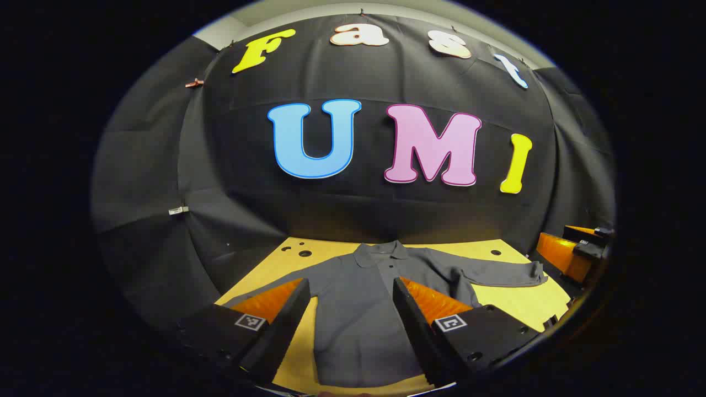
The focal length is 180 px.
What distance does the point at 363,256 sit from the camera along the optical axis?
25.06 inches

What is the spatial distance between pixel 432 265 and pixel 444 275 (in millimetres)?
82

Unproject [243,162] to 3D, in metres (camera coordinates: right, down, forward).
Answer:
(-0.453, -0.187, 0.617)

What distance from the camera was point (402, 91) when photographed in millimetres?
461

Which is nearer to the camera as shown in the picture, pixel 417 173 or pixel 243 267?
pixel 417 173

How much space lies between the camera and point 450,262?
0.54 m

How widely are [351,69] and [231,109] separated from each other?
521 millimetres

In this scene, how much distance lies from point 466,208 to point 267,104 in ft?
2.94

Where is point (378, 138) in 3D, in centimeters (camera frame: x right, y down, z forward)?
(8.5, -23.7, 53.8)

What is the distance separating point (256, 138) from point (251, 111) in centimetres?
13.6

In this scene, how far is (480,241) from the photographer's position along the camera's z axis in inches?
26.38

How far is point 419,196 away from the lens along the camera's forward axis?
1.992 ft

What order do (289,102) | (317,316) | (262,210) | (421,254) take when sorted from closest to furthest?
1. (317,316)
2. (289,102)
3. (421,254)
4. (262,210)

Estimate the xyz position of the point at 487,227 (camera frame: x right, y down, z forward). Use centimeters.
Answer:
(61.1, 13.1, 62.4)

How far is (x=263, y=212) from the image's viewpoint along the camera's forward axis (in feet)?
2.35

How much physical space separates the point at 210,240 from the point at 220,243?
58mm

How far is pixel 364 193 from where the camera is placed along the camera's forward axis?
0.63m

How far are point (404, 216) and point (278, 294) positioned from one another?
1.966ft

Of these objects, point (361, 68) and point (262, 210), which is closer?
point (361, 68)

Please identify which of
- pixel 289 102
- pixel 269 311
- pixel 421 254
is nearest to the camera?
pixel 269 311

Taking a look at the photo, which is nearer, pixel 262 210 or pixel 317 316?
pixel 317 316

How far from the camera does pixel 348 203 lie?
0.65 metres

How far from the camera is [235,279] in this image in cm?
65.6
